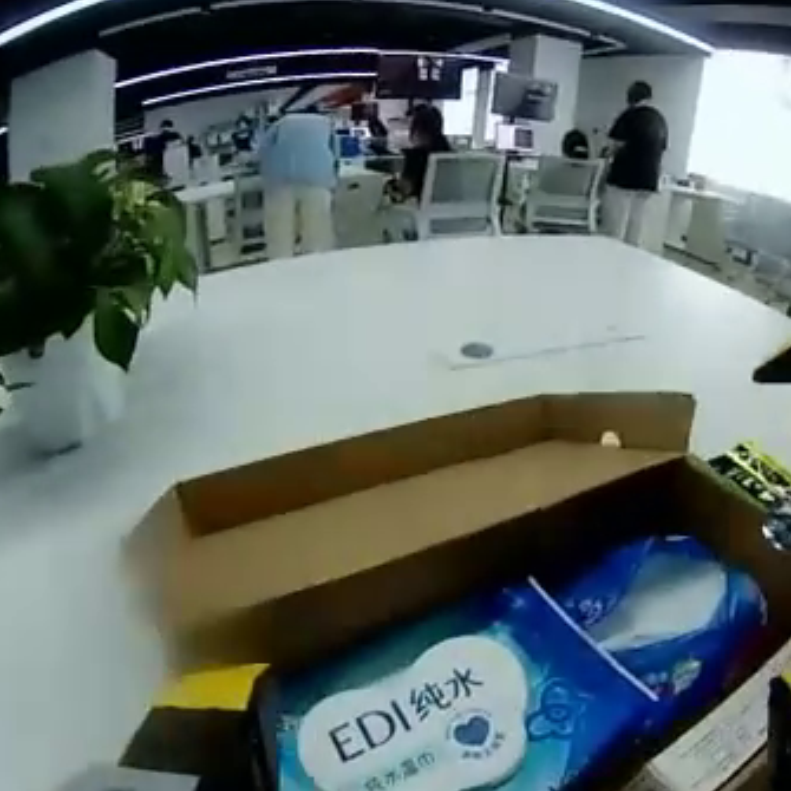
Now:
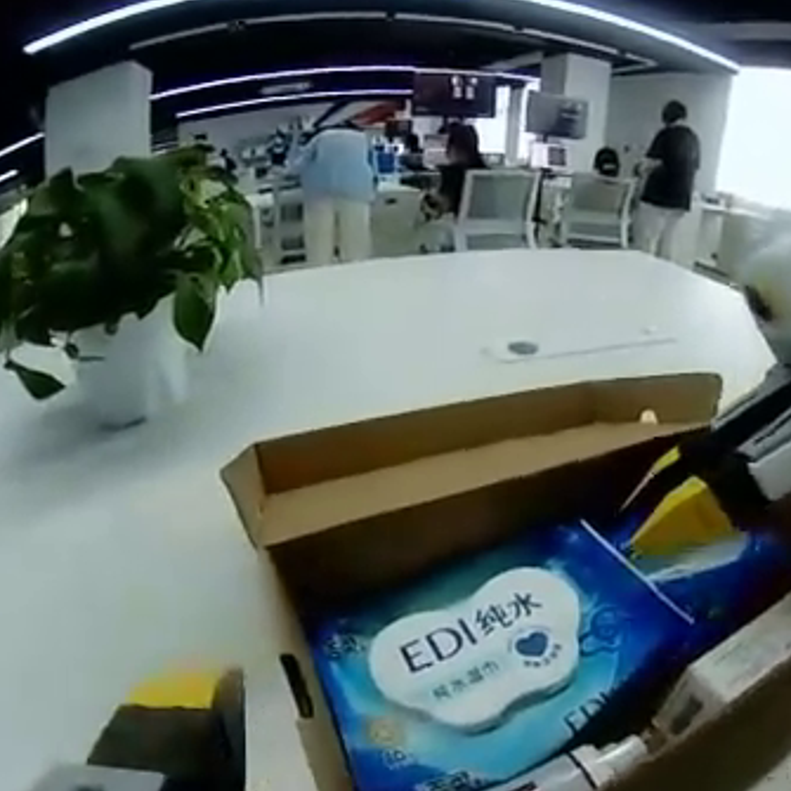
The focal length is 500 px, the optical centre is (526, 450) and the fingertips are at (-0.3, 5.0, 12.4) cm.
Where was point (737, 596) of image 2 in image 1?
[709, 664]
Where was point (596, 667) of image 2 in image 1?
[545, 755]
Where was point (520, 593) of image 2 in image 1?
[459, 669]
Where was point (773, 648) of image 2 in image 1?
[747, 733]
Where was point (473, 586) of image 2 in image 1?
[408, 659]
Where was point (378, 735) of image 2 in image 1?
out of view
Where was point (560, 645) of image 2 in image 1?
[503, 733]
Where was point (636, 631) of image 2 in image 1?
[590, 714]
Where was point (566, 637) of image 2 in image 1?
[510, 723]
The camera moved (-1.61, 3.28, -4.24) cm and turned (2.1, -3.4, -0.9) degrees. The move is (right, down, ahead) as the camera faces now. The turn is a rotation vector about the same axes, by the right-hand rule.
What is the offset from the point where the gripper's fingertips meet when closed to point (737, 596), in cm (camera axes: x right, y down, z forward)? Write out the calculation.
Same point in image 1: (709, 664)
Lens distortion: too large to triangulate
Estimated depth ≈ 24.8 cm
Right of the camera ≈ 11.6 cm
Down from the camera ≈ 8.0 cm
Offset = (right, down, depth) - fingertips = (11.6, 8.0, 24.8) - (-0.3, 5.0, 12.4) = (11.9, 3.0, 12.4) cm
Would the fingertips close on that exact spot? no
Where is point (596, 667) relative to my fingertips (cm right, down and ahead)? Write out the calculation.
Same point in image 1: (545, 755)
Lens distortion: too large to triangulate
Estimated depth ≈ 21.7 cm
Right of the camera ≈ 3.3 cm
Down from the camera ≈ 10.2 cm
Offset = (right, down, depth) - fingertips = (3.3, 10.2, 21.7) - (-0.3, 5.0, 12.4) = (3.6, 5.2, 9.3) cm
Would the fingertips close on that exact spot? no
